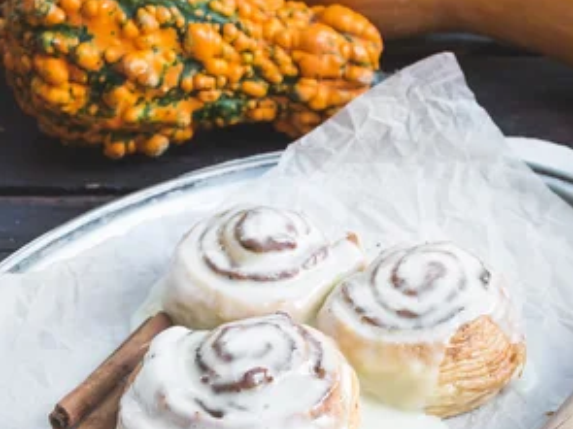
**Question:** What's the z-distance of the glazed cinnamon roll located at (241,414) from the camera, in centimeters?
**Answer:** About 80.7 cm

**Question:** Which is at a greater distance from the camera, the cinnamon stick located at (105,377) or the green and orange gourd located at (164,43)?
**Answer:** The green and orange gourd

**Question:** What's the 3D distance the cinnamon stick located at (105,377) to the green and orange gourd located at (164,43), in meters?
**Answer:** About 0.199 m

